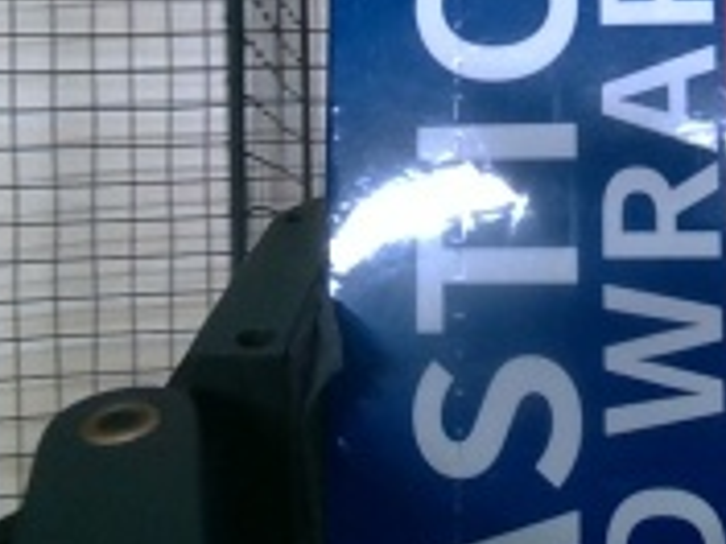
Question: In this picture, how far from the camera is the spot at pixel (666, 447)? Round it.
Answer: Roughly 3 in.

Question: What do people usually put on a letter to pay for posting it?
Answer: A postage stamp

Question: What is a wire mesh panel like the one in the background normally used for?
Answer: Wire mesh is normally used to fence off or enclose an area while still letting air and light through.

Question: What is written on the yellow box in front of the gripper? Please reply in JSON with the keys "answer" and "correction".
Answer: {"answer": "Large pale capital letters, only partly in view, including S, T and I", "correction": "The box is blue, not yellow"}

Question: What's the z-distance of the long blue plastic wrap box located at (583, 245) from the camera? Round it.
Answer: Roughly 3 in.

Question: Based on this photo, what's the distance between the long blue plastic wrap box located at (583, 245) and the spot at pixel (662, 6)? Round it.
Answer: Roughly 1 in.

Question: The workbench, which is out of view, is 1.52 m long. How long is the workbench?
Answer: The workbench is 1.52 m long.

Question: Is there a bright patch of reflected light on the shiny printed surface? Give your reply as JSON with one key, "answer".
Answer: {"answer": "yes"}

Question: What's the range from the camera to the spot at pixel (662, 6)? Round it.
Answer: Roughly 3 in.

